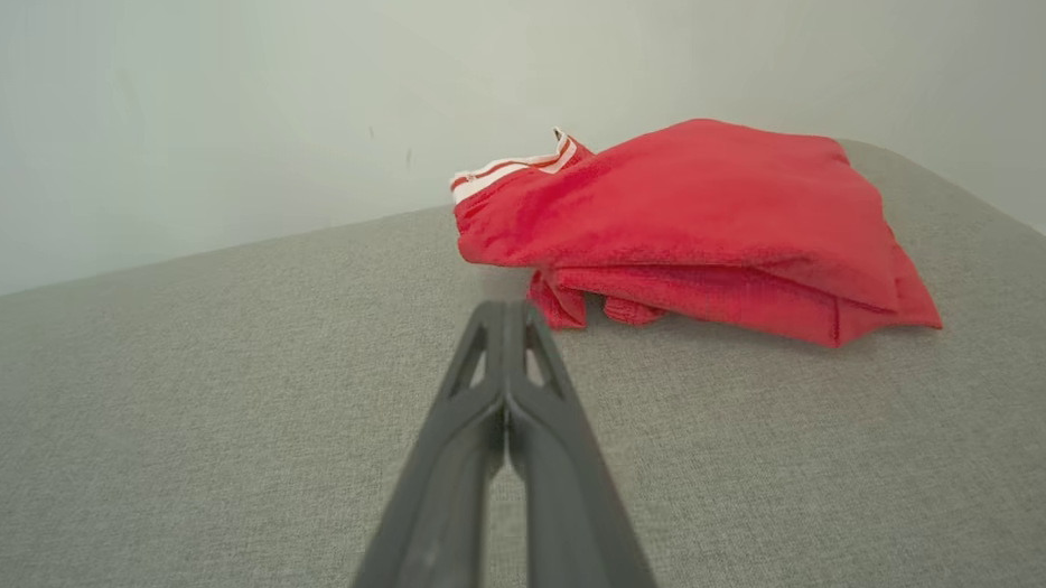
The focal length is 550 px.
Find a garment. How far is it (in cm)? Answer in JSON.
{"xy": [704, 226], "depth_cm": 24.2}
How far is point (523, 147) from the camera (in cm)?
59.5
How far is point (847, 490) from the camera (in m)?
0.201
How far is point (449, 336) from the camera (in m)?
0.293
